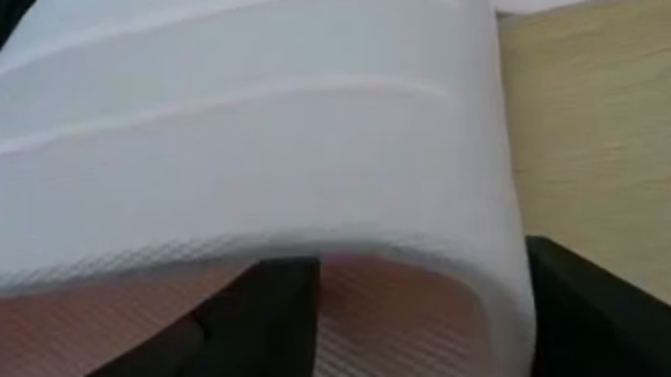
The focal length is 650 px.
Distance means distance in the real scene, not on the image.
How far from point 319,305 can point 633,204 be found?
65 millimetres

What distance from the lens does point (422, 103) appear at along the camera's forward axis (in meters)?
0.083

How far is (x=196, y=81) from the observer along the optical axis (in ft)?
0.285

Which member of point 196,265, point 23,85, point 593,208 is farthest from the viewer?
point 593,208

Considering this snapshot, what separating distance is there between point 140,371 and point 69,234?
2.0cm

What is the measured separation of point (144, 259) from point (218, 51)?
3.4 centimetres

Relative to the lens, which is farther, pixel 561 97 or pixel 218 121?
pixel 561 97

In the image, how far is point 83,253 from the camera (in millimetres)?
71

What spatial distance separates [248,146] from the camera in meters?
0.077

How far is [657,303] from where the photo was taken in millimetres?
78

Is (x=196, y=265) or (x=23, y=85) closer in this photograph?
(x=196, y=265)

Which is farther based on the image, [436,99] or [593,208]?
[593,208]

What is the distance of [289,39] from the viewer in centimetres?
8.9

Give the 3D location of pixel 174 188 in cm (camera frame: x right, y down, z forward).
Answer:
(-1.8, 0.0, 7.5)

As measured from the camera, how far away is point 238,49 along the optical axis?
0.294ft

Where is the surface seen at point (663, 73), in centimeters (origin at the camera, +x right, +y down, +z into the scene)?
(6.9, -2.4, 13.3)

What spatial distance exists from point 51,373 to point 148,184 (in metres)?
0.044

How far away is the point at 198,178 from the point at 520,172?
0.081m

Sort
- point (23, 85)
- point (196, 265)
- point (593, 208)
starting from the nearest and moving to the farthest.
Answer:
point (196, 265)
point (23, 85)
point (593, 208)

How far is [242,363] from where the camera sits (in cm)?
6.4

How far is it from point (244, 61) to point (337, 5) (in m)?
0.017

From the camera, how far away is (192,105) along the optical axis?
0.084 metres

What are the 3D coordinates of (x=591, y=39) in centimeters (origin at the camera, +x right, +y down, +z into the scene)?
(5.7, -3.3, 14.2)
